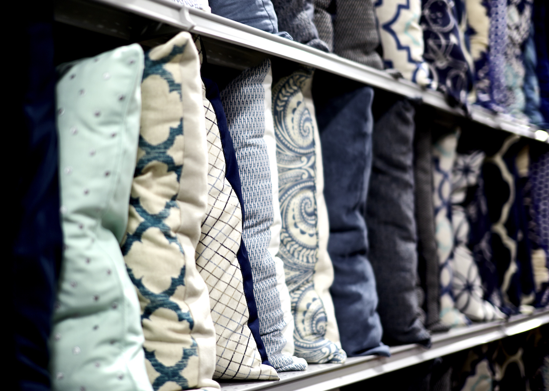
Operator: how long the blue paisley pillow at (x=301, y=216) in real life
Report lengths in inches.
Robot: 17.4 inches end to end.
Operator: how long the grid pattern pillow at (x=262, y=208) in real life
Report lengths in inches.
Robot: 16.9 inches end to end.
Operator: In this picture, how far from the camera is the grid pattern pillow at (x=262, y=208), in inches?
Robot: I'd say 39.1 inches.
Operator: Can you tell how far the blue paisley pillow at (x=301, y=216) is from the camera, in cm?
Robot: 108.6 centimetres.
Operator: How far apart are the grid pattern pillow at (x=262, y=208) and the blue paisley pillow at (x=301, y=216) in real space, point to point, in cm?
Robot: approx 11.0 centimetres
